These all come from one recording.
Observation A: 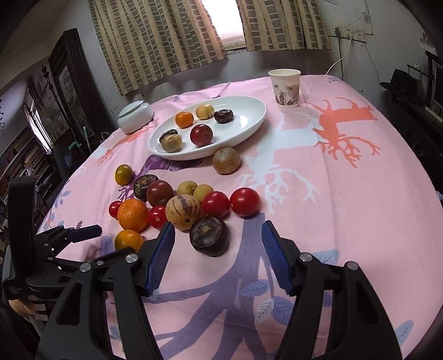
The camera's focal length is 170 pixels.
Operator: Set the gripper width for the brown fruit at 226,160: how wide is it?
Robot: 4.0cm.
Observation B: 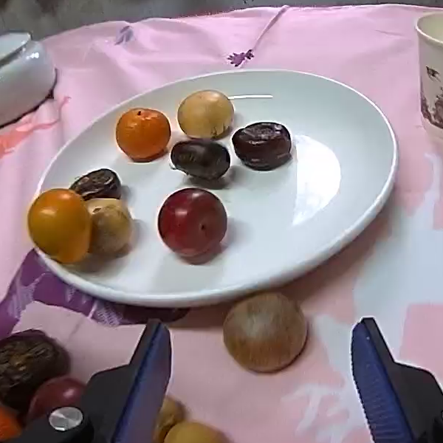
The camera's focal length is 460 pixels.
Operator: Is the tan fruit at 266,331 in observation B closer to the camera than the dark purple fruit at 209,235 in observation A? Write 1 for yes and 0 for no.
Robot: 0
